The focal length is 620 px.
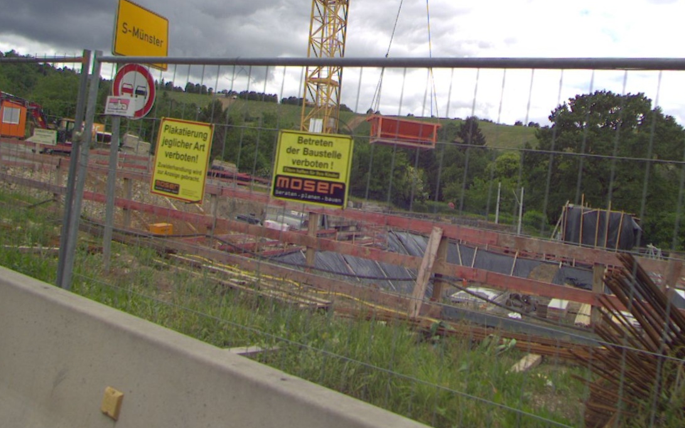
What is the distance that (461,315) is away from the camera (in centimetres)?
3864

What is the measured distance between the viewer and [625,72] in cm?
196

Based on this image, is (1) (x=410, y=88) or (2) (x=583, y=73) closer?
(2) (x=583, y=73)

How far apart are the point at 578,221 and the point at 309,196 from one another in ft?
170

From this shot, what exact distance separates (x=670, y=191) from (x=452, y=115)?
83.0 meters

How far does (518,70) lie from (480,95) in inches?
6.3

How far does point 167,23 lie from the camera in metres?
7.29

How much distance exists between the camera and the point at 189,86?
10.3ft

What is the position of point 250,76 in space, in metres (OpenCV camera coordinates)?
(-0.43, -0.62, 2.90)

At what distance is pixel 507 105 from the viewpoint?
222 cm

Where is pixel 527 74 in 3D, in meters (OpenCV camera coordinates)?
(0.68, -0.50, 2.23)

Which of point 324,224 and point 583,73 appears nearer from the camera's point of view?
point 583,73

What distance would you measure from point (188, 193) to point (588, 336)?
32109 mm

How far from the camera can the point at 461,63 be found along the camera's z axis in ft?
7.46

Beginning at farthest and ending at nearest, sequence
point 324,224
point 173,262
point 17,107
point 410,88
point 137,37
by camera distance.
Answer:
point 17,107 > point 173,262 > point 137,37 > point 324,224 > point 410,88

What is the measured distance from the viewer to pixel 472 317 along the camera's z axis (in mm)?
35484

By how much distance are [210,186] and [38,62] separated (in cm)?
161

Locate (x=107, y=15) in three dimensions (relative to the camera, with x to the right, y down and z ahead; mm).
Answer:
(-2432, -1989, 6539)

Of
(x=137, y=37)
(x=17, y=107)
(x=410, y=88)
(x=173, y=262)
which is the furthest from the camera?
(x=17, y=107)

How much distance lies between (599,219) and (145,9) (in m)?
49.1

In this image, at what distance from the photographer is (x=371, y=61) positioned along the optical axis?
8.24 feet

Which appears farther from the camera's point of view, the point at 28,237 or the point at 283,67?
the point at 28,237

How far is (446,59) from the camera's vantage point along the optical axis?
2307 mm
